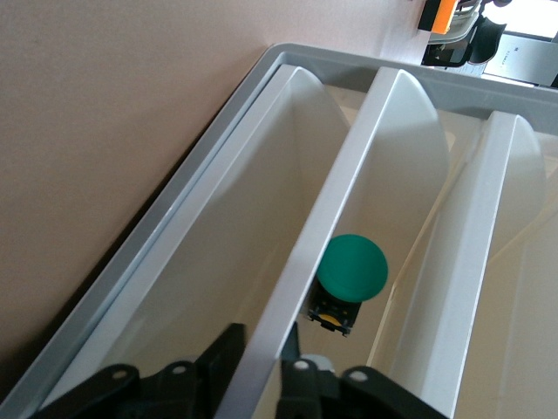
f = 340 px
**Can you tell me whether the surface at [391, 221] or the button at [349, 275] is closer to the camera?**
the button at [349, 275]

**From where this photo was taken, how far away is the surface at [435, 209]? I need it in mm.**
around 263 millimetres

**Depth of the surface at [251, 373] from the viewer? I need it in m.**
around 0.116 metres

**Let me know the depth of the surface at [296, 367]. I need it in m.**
around 0.115 metres

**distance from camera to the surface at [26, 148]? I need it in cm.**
around 11.2 centimetres

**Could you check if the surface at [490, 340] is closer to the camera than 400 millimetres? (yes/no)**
yes

